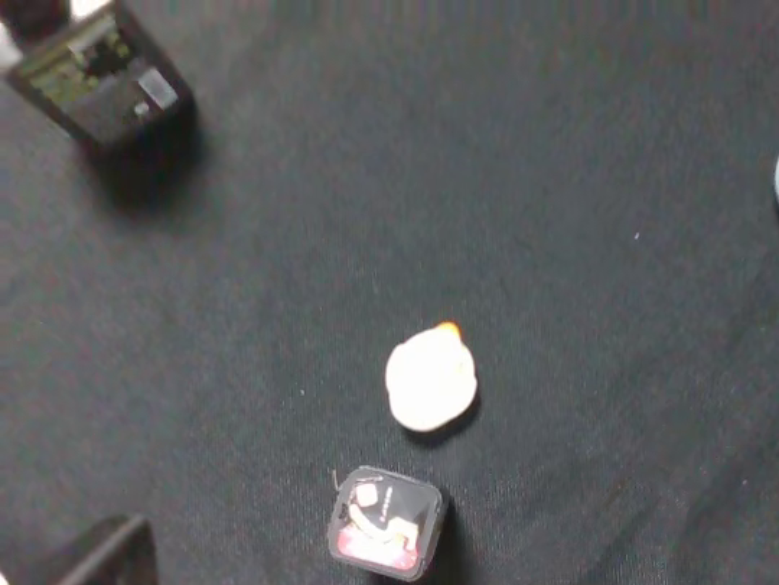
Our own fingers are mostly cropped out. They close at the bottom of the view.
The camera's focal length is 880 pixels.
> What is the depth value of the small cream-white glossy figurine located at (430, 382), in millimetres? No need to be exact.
approx. 440 mm
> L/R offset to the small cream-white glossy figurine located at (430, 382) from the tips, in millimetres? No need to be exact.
left by 10 mm
